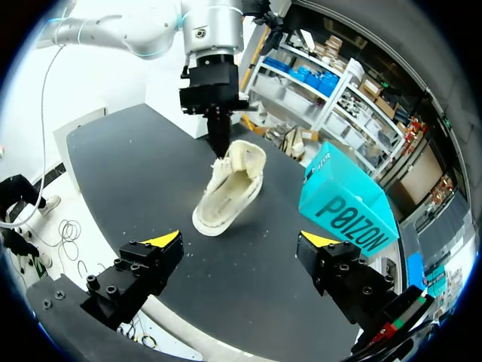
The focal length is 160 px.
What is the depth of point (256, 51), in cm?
159.5
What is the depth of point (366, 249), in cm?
40.5
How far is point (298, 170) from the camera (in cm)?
63.3
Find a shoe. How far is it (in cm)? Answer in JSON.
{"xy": [227, 192], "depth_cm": 36.8}
